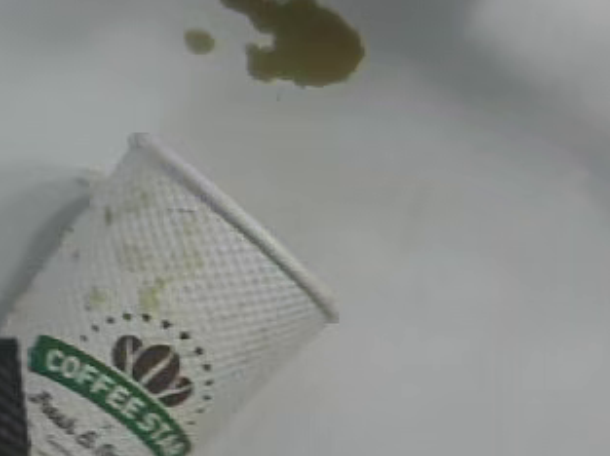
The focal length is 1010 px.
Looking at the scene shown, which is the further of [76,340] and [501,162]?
[501,162]

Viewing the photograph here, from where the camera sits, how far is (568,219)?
0.400 metres

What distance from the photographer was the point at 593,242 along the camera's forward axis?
15.81 inches

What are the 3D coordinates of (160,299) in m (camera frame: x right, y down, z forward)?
(-0.039, 0.019, 0.278)

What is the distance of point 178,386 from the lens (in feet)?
0.926

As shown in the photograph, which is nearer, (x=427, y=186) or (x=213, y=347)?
(x=213, y=347)

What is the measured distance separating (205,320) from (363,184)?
120 mm

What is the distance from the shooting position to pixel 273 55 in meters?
0.379

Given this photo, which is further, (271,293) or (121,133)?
(121,133)

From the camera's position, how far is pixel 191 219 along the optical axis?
279 millimetres

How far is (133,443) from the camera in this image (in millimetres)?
282

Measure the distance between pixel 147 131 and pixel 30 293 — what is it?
8.8 cm

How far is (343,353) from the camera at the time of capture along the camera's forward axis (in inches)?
14.73

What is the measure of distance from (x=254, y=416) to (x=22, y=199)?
4.41 inches

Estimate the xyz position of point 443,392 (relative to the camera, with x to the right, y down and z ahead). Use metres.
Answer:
(0.052, 0.061, 0.378)

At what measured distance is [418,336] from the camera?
37.9cm

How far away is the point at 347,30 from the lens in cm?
38.7

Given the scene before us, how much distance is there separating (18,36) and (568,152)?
0.217 metres

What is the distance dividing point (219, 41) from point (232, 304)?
0.131m

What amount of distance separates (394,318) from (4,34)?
0.572ft

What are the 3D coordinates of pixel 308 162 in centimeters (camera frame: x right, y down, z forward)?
(0.1, -2.5, 37.8)
